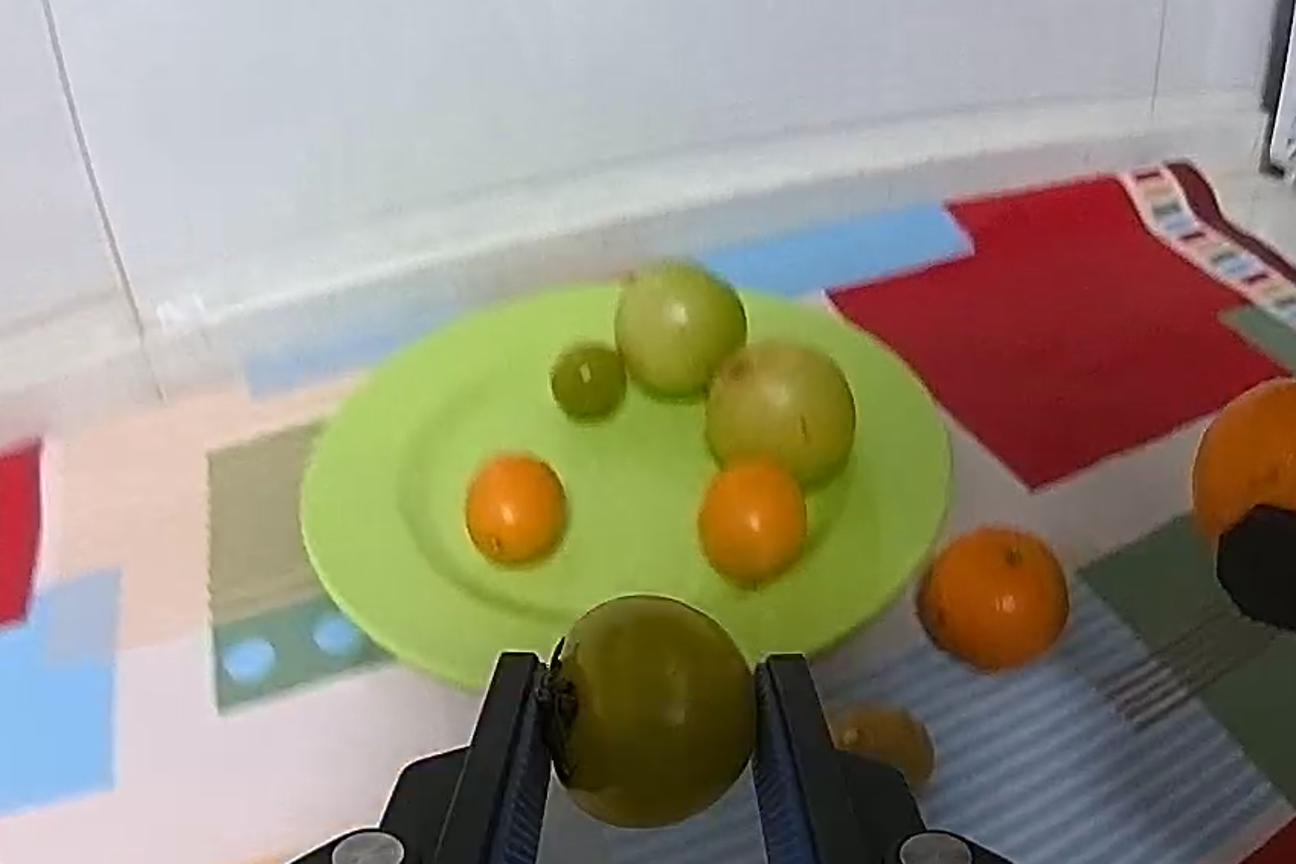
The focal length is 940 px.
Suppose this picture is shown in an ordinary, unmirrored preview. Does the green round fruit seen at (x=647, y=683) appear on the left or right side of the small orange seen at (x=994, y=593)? left
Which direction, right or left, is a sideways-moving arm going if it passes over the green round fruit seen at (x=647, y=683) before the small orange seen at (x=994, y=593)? right
